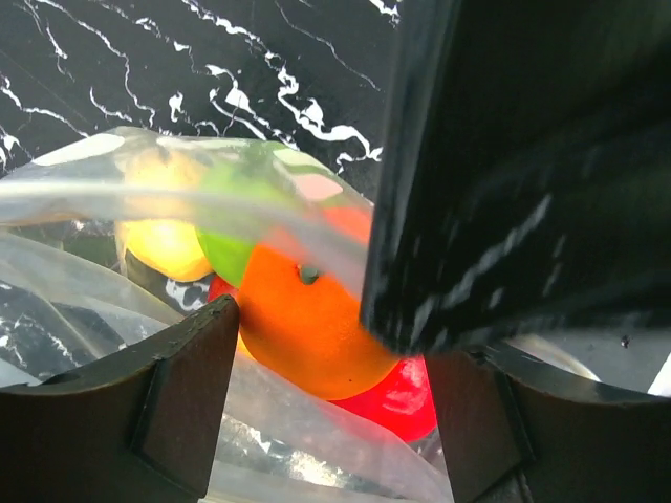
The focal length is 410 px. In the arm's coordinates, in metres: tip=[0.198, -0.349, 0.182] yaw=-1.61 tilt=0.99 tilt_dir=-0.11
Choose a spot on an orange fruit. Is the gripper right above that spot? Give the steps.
Orange fruit: at (301, 330)
Spot straight below the gripper: (331, 308)
Offset right in the image ≈ -0.011 m
Offset up in the image ≈ -0.007 m
Image right, in the arm's axes = (cos(yaw), sin(yaw)) = (cos(-1.61), sin(-1.61)) = (-0.039, -0.999)
Image up, in the arm's axes = (-sin(yaw), cos(yaw)) = (0.999, -0.039)
Move = offset right × image right + offset up × image up = -0.011 × (-0.039, -0.999) + (-0.007) × (0.999, -0.039) = (-0.007, 0.011) m
Goal = tip + move = (0.198, -0.349) + (-0.007, 0.011) = (0.191, -0.338) m
Distance to move = √((-0.007)² + 0.011²) = 0.013 m
Lined up (within 0.02 m)? 0.013 < 0.02, so yes
